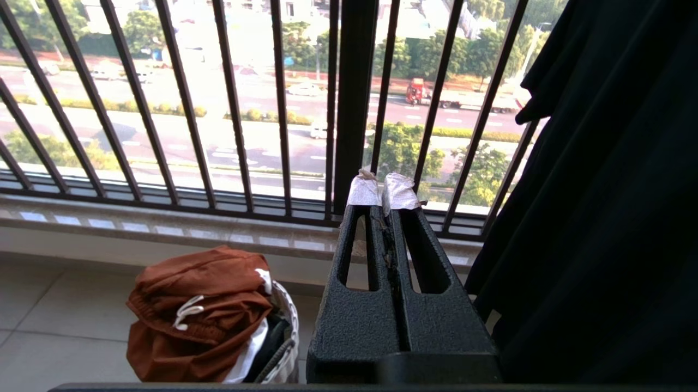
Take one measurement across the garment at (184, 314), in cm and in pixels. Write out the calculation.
Real size ≈ 27.1 cm
Endpoints: (135, 314), (268, 314)
Apparent size = 268 - 135 = 133 px
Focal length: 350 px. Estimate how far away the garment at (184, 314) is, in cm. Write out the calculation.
Distance = focal length · real size / apparent size = 350 · 27.1 / 133 = 71.3 cm
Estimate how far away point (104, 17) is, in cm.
77.9
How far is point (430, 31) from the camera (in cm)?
76.6
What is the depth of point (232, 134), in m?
0.996
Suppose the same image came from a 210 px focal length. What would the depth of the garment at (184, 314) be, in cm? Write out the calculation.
Distance = focal length · real size / apparent size = 210 · 27.1 / 133 = 42.8 cm
